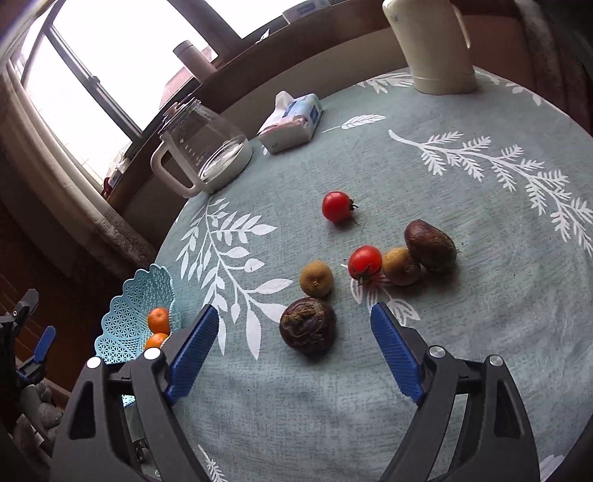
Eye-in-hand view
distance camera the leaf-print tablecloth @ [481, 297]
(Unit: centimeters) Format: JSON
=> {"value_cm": 10.9}
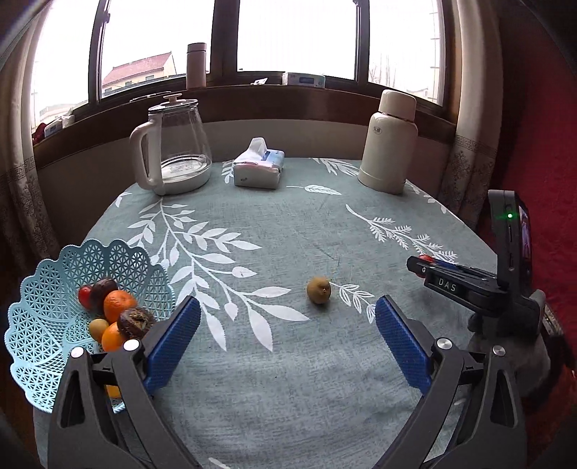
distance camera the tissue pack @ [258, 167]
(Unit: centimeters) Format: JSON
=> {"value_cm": 42.3}
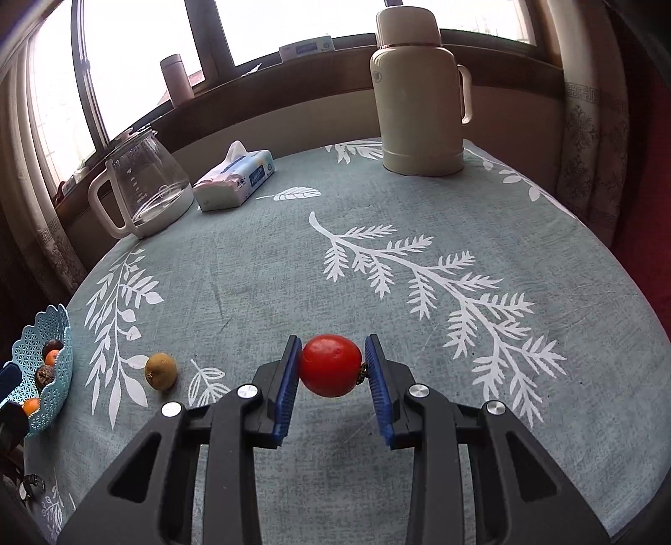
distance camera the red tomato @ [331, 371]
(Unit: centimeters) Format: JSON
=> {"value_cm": 10.3}
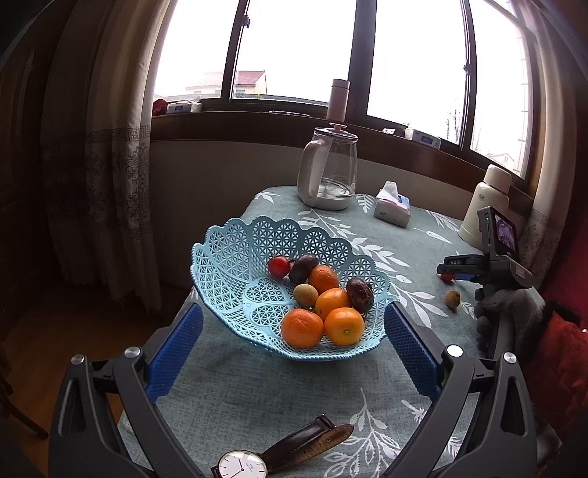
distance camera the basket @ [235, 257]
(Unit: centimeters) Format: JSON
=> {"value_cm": 26.7}
